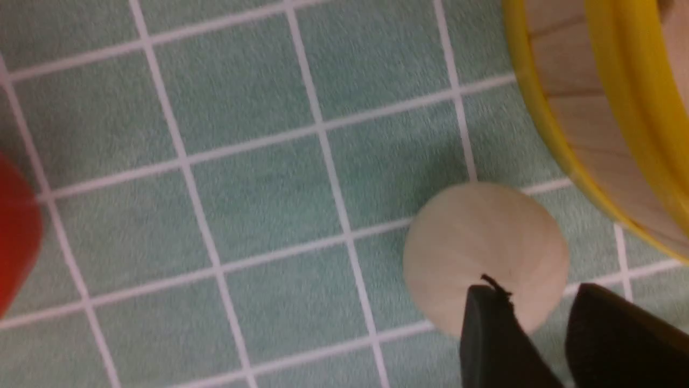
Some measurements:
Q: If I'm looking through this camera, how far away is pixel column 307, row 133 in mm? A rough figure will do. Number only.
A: 168
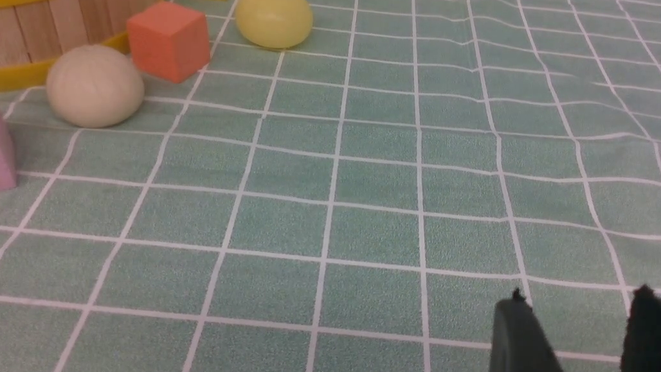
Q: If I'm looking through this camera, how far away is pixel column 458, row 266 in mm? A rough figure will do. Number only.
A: 264
